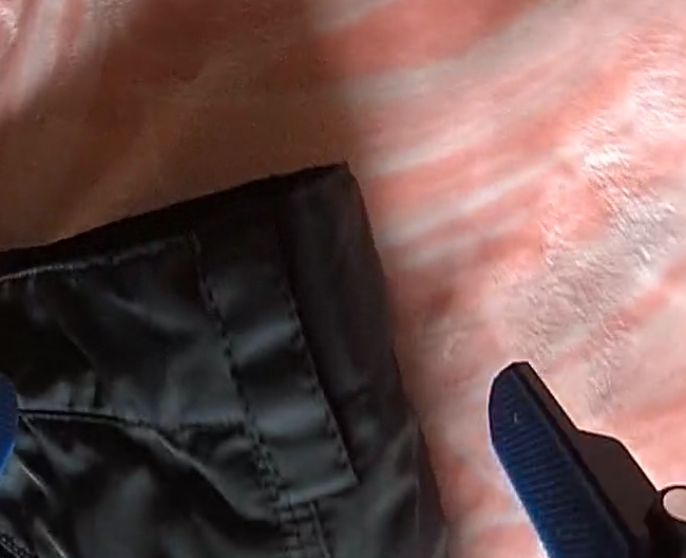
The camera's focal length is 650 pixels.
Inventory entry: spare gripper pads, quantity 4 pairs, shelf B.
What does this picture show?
It shows a black stitched garment lying on a pink and white fabric surface, with parts of a blue and black gripper at the edges.
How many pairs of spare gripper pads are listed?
The entry lists 4 pairs of spare gripper pads.
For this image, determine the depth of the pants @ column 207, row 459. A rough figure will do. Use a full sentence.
Along the camera's viewing axis, the pants @ column 207, row 459 are 0.12 m out.
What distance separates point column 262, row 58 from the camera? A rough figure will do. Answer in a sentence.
The camera's distance to point column 262, row 58 comes out to 0.14 m.
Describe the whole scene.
A dark, shiny piece of fabric with stitched seams, which looks like part of a garment, lies on a soft pink and white surface. Blue and black gripper fingers show at the lower right and left edges. Light falls on the right side of the surface, while the upper left is in shadow.
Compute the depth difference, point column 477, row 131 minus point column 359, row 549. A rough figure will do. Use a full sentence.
Behind point column 359, row 549, at a greater camera distance, sits point column 477, row 131, by 0.02 m.
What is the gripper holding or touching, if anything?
Nothing that can be seen.
